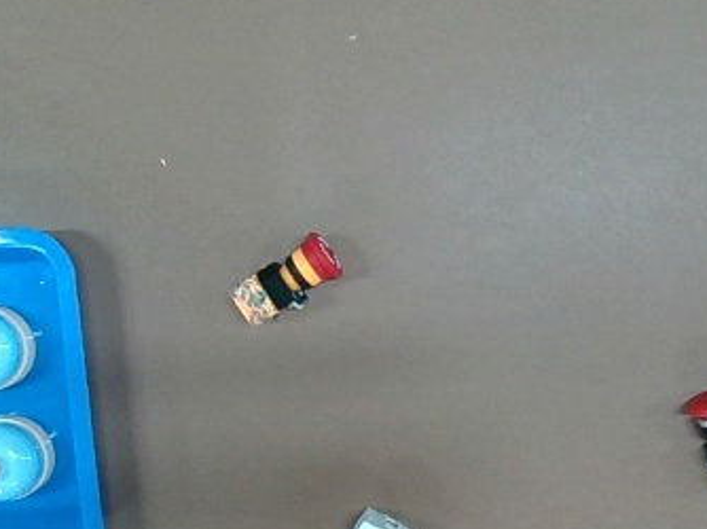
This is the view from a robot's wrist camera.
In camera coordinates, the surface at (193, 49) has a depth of 64.1 centimetres.
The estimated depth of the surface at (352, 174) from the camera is 63.1 centimetres.
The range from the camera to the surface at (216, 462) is 64.5 centimetres.
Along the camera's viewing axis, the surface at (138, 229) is 64.8 centimetres out.
